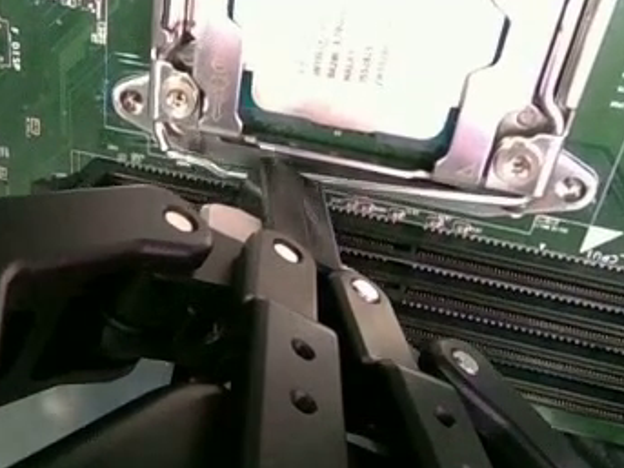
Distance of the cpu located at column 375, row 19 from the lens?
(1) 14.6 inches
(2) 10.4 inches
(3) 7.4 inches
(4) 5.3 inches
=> 4
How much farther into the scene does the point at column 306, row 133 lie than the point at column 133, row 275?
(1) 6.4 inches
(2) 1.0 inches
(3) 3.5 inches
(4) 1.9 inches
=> 4
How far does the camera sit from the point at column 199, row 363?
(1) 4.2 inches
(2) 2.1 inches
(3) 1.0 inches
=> 1
